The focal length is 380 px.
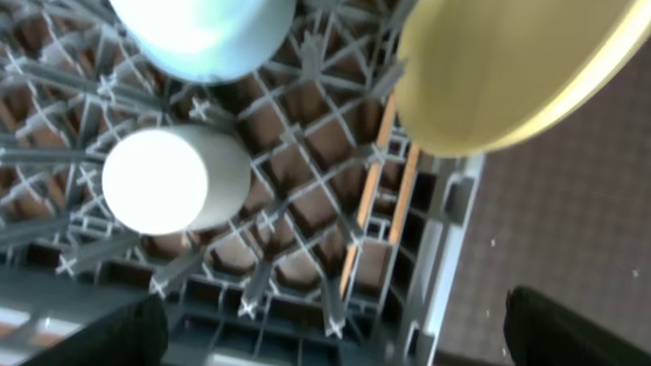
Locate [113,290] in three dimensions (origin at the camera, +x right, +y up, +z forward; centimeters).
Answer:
(-16.5, -8.4, 29.6)

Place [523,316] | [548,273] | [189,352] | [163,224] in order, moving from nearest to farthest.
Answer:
1. [523,316]
2. [163,224]
3. [189,352]
4. [548,273]

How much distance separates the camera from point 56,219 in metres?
0.284

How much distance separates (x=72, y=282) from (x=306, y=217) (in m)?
0.188

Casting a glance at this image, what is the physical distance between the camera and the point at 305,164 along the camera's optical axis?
0.307 metres

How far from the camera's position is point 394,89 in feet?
0.895

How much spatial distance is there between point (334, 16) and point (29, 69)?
0.667ft

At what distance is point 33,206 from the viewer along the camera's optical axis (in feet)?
0.994

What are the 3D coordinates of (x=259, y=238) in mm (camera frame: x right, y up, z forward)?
(-54, -45, 312)

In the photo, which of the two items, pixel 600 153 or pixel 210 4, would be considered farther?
pixel 600 153

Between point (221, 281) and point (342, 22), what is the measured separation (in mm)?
227

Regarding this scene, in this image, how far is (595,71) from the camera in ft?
0.453

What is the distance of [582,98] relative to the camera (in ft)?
0.480

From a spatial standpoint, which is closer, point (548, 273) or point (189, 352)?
point (189, 352)

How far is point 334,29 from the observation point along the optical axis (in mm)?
295

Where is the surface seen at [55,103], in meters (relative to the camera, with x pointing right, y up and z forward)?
(-0.209, 0.062, 0.291)

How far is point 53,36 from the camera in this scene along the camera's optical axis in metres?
0.290

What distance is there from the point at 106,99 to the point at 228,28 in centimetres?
14.2

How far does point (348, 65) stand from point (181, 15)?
0.133 metres

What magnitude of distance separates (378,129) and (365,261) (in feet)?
0.360

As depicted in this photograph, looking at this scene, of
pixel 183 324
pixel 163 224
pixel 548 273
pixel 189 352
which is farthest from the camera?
pixel 548 273

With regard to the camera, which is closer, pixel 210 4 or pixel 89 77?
pixel 210 4

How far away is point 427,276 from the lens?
9.79 inches
